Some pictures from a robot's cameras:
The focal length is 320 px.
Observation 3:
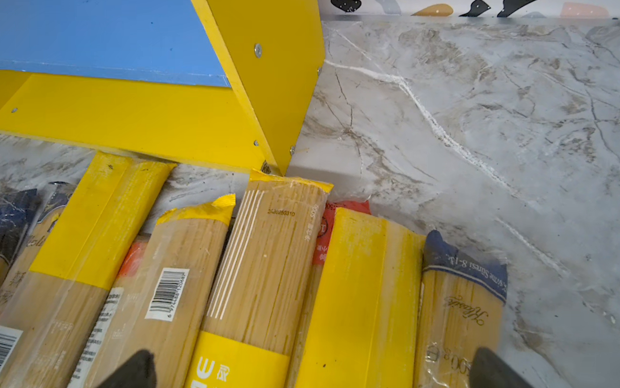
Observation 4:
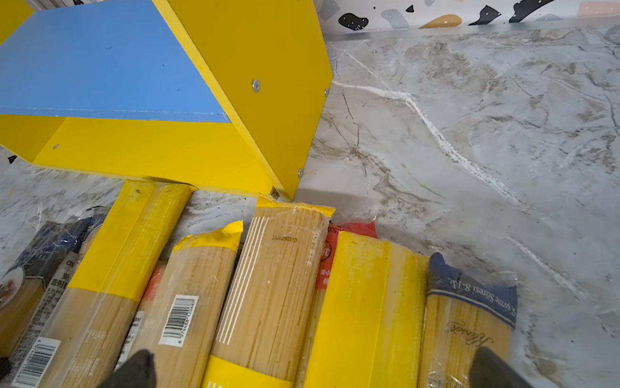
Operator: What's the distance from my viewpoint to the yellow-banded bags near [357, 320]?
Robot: The yellow-banded bags near [357, 320] lies at roughly 0.26 m from the camera.
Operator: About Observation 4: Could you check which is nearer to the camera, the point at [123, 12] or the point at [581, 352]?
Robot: Looking at the point at [123, 12] and the point at [581, 352], what sits nearer the lens is the point at [581, 352].
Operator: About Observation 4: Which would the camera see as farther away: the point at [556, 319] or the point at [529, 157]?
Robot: Of the pair the point at [556, 319] and the point at [529, 157], the one farther out is the point at [529, 157].
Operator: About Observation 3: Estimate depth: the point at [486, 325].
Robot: The range from the camera to the point at [486, 325] is 0.24 m.
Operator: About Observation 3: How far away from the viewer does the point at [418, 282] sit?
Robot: The distance between the lens and the point at [418, 282] is 0.27 m.
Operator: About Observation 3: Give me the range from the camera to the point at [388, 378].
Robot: The point at [388, 378] lies at roughly 0.23 m from the camera.
